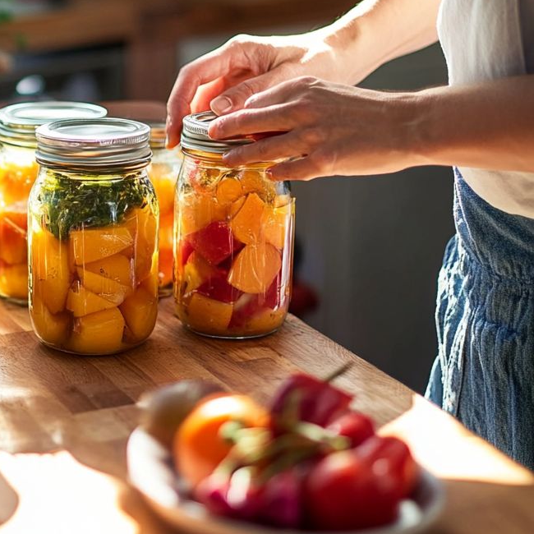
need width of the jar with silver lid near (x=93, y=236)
0.09 m
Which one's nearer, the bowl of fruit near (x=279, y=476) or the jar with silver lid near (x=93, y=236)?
the bowl of fruit
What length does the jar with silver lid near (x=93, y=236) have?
0.17 m
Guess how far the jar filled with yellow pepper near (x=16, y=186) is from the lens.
1.47 m
